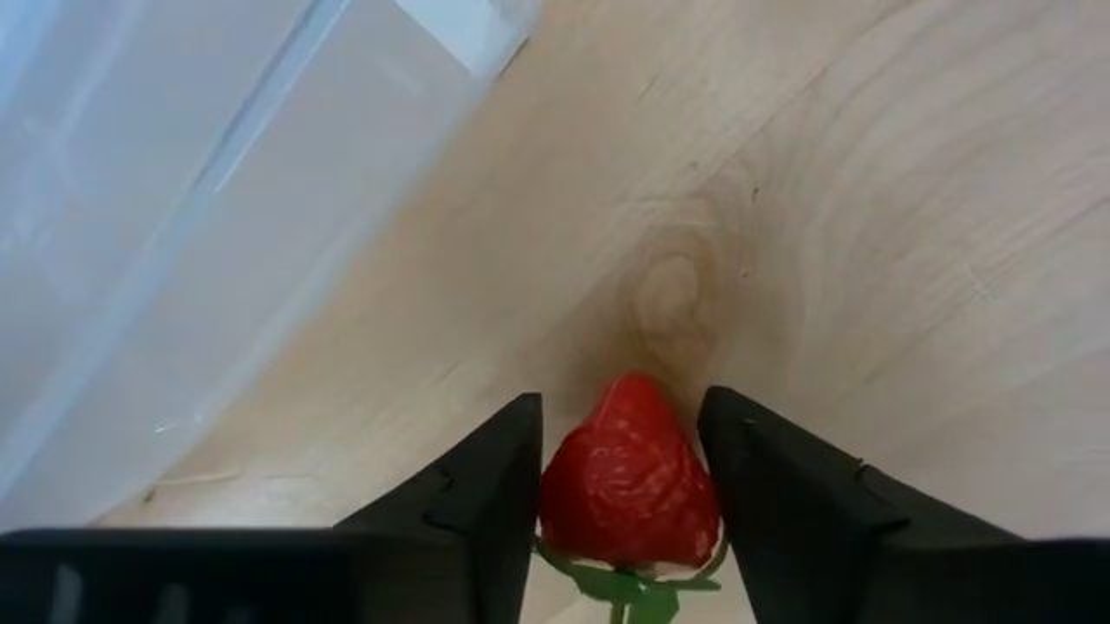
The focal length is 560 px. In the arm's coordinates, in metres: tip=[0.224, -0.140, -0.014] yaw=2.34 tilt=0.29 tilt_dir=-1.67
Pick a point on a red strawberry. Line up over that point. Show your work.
Red strawberry: pixel (628, 477)
Going straight down, the gripper lands at: (612, 415)
Offset right in the picture ≈ 0.004 m
Offset up in the picture ≈ -0.003 m
Picture right, in the arm's axes = (cos(yaw), sin(yaw)) = (cos(2.34), sin(2.34)) = (-0.696, 0.718)
Picture up, in the arm's axes = (-sin(yaw), cos(yaw)) = (-0.718, -0.696)
Move = offset right · picture right + offset up · picture up = 0.004 · (-0.696, 0.718) + (-0.003) · (-0.718, -0.696) = (-0.001, 0.005) m
Goal = tip + move = (0.224, -0.140) + (-0.001, 0.005) = (0.223, -0.135) m
Distance to move = √((-0.001)² + 0.005²) = 0.005 m
Lined up before moving (within 0.02 m)? 0.005 < 0.02, so yes
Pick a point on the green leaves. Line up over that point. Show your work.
Green leaves: pixel (633, 591)
Going straight down, the gripper lands at: (612, 415)
Offset right in the picture ≈ 0.006 m
Offset up in the picture ≈ -0.023 m
Picture right, in the arm's axes = (cos(yaw), sin(yaw)) = (cos(2.34), sin(2.34)) = (-0.696, 0.718)
Picture up, in the arm's axes = (-sin(yaw), cos(yaw)) = (-0.718, -0.696)
Move = offset right · picture right + offset up · picture up = 0.006 · (-0.696, 0.718) + (-0.023) · (-0.718, -0.696) = (0.012, 0.020) m
Goal = tip + move = (0.224, -0.140) + (0.012, 0.020) = (0.236, -0.120) m
Distance to move = √(0.012² + 0.020²) = 0.023 m
Lined up before moving (within 0.02 m)? 0.023 ≥ 0.02, so no
